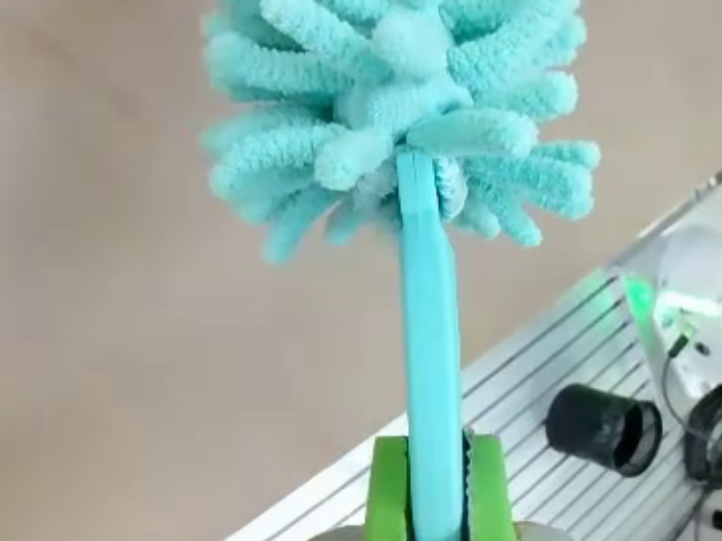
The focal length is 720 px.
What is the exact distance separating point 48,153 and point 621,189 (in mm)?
448

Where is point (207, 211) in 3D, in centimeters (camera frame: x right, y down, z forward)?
(-9.0, -3.5, 41.5)

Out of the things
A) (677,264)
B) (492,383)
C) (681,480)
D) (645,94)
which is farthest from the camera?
(681,480)

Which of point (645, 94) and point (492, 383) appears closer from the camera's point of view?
point (645, 94)

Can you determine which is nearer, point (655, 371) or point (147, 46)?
point (147, 46)

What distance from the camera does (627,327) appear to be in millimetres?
797

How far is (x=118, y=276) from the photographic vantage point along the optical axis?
0.392 m

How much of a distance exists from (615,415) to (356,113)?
672 mm

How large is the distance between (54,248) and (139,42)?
127 mm

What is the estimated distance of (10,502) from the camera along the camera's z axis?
1.202ft

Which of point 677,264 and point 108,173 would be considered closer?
point 108,173

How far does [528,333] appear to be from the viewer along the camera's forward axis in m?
0.730

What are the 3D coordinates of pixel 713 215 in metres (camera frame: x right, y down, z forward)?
(0.446, -0.072, 0.837)

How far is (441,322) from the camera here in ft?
0.394

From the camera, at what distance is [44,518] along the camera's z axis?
376 millimetres

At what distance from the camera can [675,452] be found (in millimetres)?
876

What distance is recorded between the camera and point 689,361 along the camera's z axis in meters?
0.824

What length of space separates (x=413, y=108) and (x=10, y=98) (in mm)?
325

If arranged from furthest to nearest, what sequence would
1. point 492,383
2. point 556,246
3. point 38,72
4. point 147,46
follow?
point 492,383 > point 556,246 > point 147,46 > point 38,72

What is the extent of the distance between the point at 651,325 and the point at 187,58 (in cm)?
62.2

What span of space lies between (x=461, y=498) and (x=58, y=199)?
12.67 inches

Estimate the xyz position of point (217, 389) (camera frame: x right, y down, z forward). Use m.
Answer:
(-0.087, 0.072, 0.425)

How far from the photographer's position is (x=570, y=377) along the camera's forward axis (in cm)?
76.3
